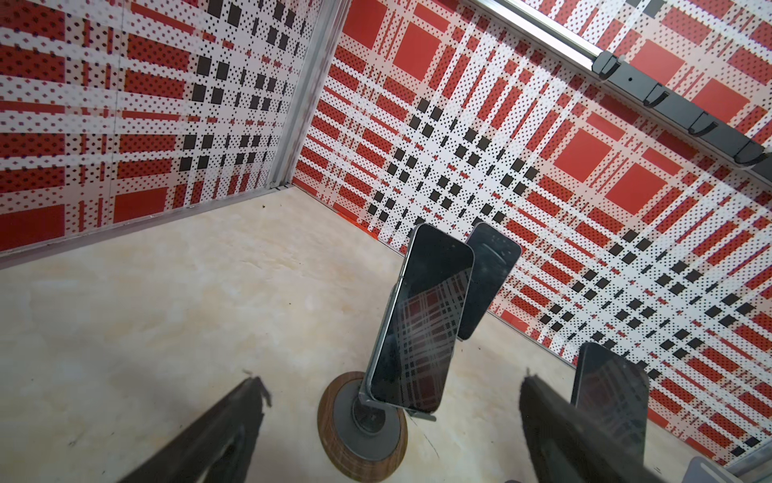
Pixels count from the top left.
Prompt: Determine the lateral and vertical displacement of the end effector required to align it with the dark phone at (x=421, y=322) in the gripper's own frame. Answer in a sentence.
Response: Go 3cm to the right and 8cm down.

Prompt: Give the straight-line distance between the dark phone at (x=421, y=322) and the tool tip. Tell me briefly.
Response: About 15cm.

